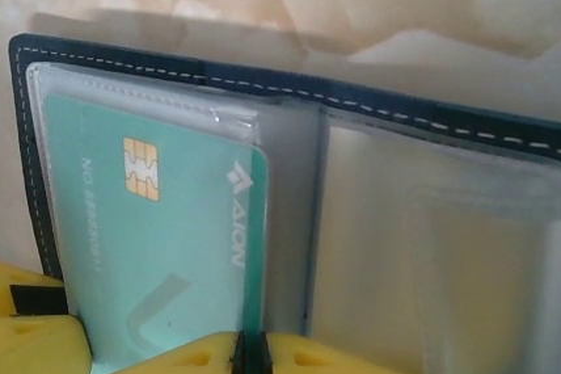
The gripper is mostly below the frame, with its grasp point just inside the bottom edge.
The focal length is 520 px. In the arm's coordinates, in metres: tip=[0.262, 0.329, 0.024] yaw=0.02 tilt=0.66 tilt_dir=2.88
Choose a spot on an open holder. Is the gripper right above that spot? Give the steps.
Open holder: at (224, 75)
Where the gripper would land: (292, 323)
Gap right in the image ≈ -0.015 m
Gap up in the image ≈ 0.048 m
Image right, in the arm's axes = (cos(yaw), sin(yaw)) = (cos(0.02), sin(0.02)) = (1.000, 0.020)
Image up, in the arm's axes = (-sin(yaw), cos(yaw)) = (-0.020, 1.000)
Move = gap right × image right + gap up × image up = -0.015 × (1.000, 0.020) + 0.048 × (-0.020, 1.000) = (-0.016, 0.048) m
New position = tip + move = (0.262, 0.329) + (-0.016, 0.048) = (0.246, 0.377) m
Distance to move = √((-0.016)² + 0.048²) = 0.051 m
Lined up (within 0.02 m)? 0.051 ≥ 0.02, so no
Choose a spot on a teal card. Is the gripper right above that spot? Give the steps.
Teal card: at (159, 235)
Where the gripper would land: (292, 323)
Gap right in the image ≈ -0.021 m
Gap up in the image ≈ 0.019 m
Image right, in the arm's axes = (cos(yaw), sin(yaw)) = (cos(0.02), sin(0.02)) = (1.000, 0.020)
Image up, in the arm's axes = (-sin(yaw), cos(yaw)) = (-0.020, 1.000)
Move = gap right × image right + gap up × image up = -0.021 × (1.000, 0.020) + 0.019 × (-0.020, 1.000) = (-0.021, 0.019) m
New position = tip + move = (0.262, 0.329) + (-0.021, 0.019) = (0.241, 0.348) m
Distance to move = √((-0.021)² + 0.019²) = 0.028 m
Lined up (within 0.02 m)? 0.028 ≥ 0.02, so no
